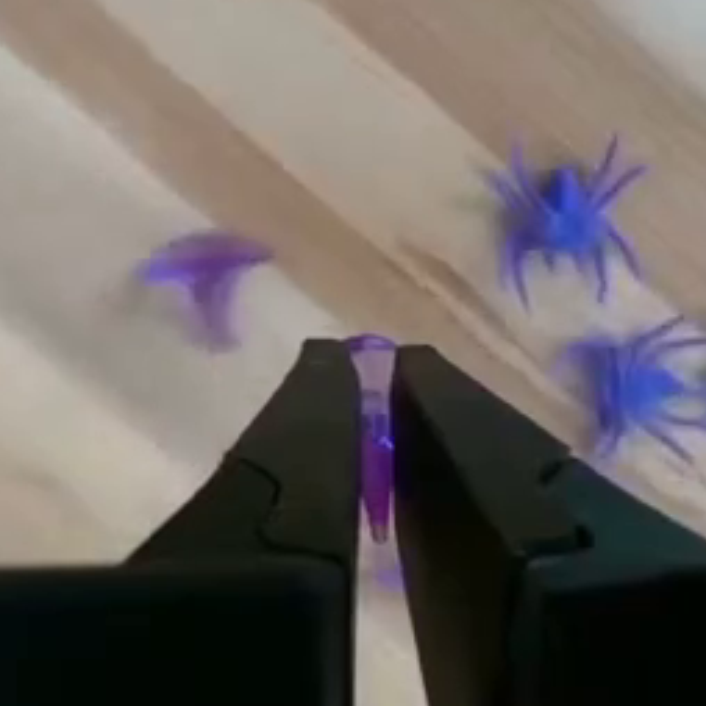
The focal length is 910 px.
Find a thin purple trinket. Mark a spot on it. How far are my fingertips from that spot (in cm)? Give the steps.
Where the fingertips would meet: pixel (388, 378), depth ≈ 10.9 cm
Thin purple trinket: pixel (201, 262), depth ≈ 17.3 cm
Ahead = object depth - fingertip depth = 17.3 - 10.9 = 6.4 cm
Right of the fingertips ≈ -3.0 cm
Down from the fingertips ≈ -1.1 cm
Total distance = √(ahead² + right² + down²) = √(6.4² + (-3.0)² + (-1.1)²) = 7.2 cm
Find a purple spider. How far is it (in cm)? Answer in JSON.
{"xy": [551, 209], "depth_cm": 16.8}
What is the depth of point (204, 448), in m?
0.180
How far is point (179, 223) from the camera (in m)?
0.172
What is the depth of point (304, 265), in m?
0.173
